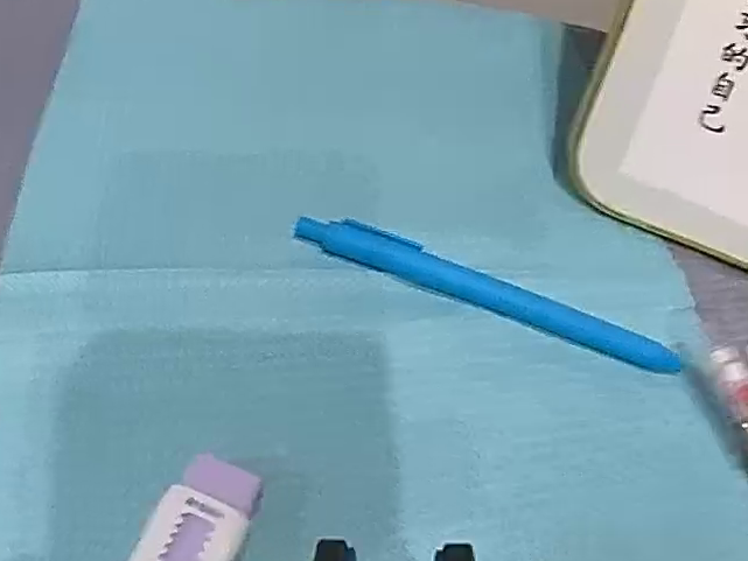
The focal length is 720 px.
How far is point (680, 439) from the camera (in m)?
0.23
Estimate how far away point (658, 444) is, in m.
0.23
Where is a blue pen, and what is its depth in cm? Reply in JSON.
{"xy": [357, 242], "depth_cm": 23.1}
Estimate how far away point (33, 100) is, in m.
0.25
